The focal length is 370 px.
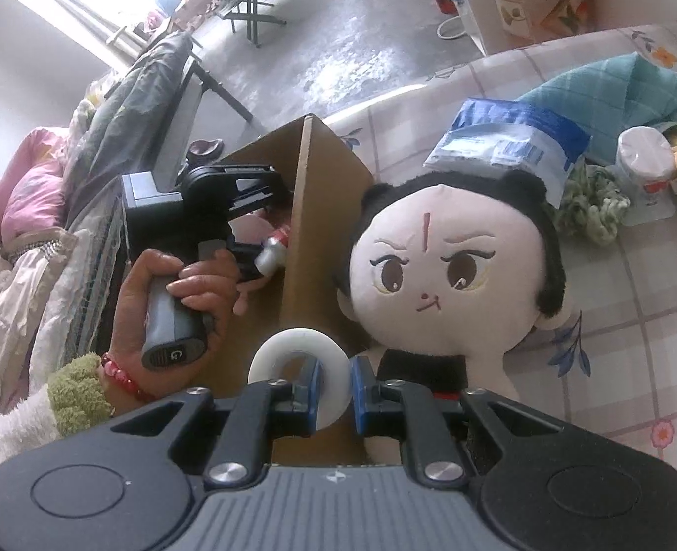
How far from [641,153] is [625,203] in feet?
0.13

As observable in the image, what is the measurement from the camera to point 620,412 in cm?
18.9

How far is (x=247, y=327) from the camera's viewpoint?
41.2 centimetres

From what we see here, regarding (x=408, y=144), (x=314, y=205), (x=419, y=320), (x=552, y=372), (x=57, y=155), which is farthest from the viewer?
(x=57, y=155)

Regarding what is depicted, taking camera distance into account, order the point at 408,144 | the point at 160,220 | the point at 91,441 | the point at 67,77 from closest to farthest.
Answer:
the point at 91,441 → the point at 160,220 → the point at 408,144 → the point at 67,77

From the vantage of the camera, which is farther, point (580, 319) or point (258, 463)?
point (580, 319)

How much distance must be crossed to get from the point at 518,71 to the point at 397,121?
156mm

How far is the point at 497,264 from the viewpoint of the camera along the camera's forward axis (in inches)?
7.44

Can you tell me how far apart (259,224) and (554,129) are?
0.29 metres

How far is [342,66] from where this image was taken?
1.24 meters

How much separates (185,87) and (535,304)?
1.32 m

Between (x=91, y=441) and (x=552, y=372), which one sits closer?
(x=91, y=441)

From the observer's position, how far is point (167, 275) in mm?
243

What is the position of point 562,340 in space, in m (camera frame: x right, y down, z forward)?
(0.165, 0.048, 0.234)

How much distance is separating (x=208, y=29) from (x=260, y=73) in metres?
1.67

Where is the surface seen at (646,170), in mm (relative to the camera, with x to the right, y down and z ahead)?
(215, -74, 183)

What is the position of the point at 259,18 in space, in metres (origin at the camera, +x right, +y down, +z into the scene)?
(-0.436, -1.429, 1.663)

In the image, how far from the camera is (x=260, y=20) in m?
1.67

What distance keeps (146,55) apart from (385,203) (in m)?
1.28

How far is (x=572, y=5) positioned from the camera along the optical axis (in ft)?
1.38

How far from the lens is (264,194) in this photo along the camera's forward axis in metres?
0.31

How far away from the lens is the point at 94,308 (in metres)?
0.65
